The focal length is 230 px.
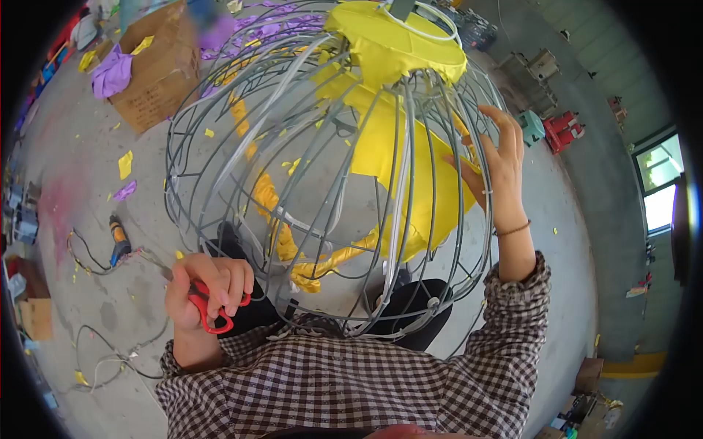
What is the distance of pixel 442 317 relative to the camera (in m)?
0.515

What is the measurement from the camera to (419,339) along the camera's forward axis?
49.7 centimetres

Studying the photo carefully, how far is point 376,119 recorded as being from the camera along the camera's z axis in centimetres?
29.2

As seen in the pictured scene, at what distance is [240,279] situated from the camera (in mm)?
203

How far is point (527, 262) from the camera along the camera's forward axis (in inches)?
9.47

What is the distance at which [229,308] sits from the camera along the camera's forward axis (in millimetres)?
193
